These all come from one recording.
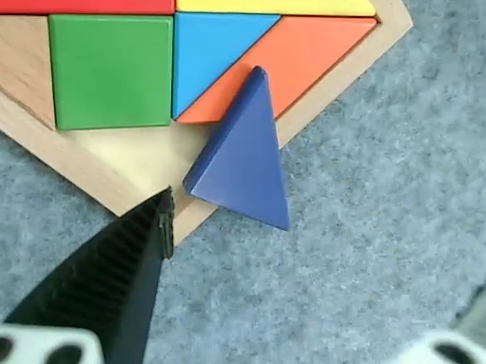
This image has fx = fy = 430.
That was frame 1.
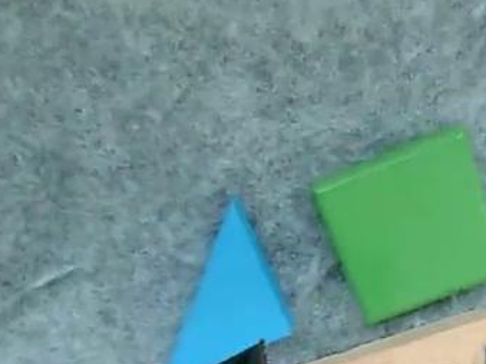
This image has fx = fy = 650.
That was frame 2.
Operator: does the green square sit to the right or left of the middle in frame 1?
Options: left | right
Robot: left
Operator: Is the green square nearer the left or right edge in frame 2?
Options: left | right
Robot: right
